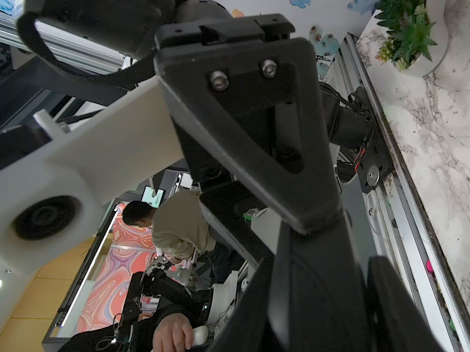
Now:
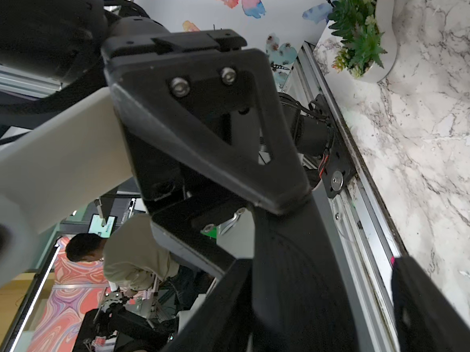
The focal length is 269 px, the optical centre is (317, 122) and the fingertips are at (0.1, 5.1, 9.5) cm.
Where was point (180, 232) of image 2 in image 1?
[223, 215]
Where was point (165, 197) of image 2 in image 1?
[211, 179]
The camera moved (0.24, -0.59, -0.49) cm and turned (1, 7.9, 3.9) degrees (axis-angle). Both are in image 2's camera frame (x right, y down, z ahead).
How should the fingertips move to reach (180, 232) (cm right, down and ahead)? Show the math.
Match in image 1: (223, 215)
Lens distortion: small
With the camera's turn undone = (223, 215) rotated by (-1, -7.9, -3.9) degrees = (186, 234)
Shift in x = 186 − 180 = 6 px, too small to triangulate
Depth by eye ≈ 13.5 cm
Right of the camera ≈ -6.9 cm
Down from the camera ≈ 5.2 cm
Offset = (right, down, depth) − fingertips = (-6.9, 5.2, 13.5) − (0.1, 5.1, 9.5) = (-7.0, 0.1, 4.0) cm
Between the fingers? no
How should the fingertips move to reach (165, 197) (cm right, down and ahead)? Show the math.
Match in image 1: (211, 179)
Lens distortion: small, but non-square pixels can throw off triangulation
Depth by eye ≈ 14.0 cm
Right of the camera ≈ -8.0 cm
Down from the camera ≈ 3.7 cm
Offset = (right, down, depth) − fingertips = (-8.0, 3.7, 14.0) − (0.1, 5.1, 9.5) = (-8.1, -1.4, 4.5) cm
Between the fingers? no
